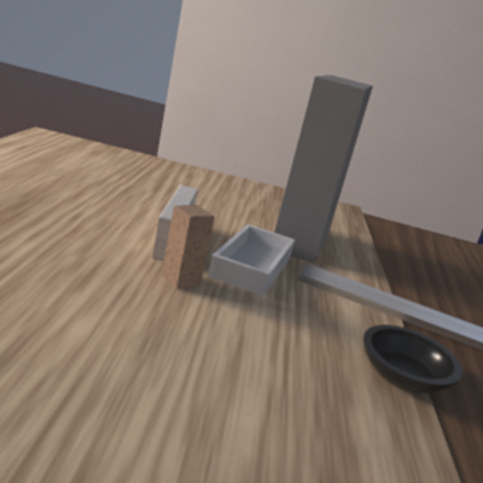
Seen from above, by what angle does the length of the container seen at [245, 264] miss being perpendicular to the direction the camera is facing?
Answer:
72 degrees.
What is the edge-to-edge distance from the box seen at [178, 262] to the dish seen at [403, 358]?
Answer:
11.5 cm.
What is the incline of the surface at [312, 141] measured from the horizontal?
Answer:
90 degrees.
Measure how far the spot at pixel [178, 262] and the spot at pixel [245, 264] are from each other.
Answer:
7.5 cm.
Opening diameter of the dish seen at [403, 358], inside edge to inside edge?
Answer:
5.1 cm.
